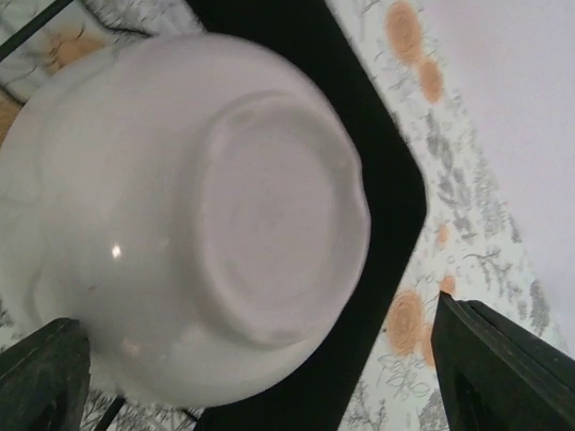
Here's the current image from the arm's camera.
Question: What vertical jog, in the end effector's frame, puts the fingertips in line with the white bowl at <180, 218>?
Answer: For the arm to point straight at the white bowl at <180, 218>, its up/down shift in the gripper frame is 25 mm up.

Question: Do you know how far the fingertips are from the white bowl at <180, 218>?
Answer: From the end effector fingertips to the white bowl at <180, 218> it is 31 mm.

